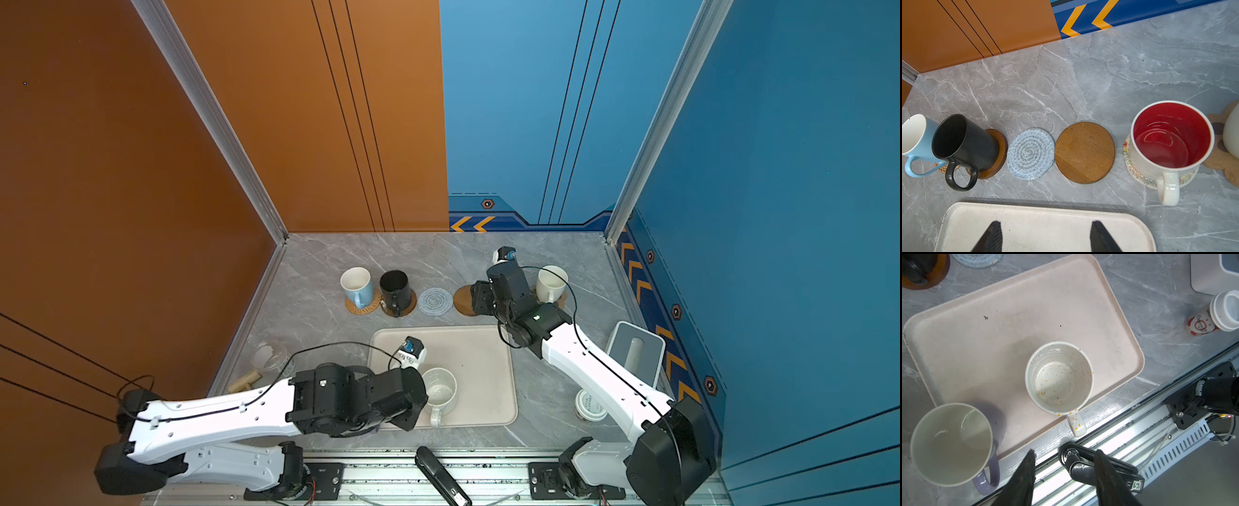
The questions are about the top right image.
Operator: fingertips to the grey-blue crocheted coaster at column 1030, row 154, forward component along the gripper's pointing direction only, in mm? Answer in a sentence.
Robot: I'd say 238 millimeters.
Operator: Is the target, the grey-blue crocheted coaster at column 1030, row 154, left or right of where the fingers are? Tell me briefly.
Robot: Left, judging by the image.
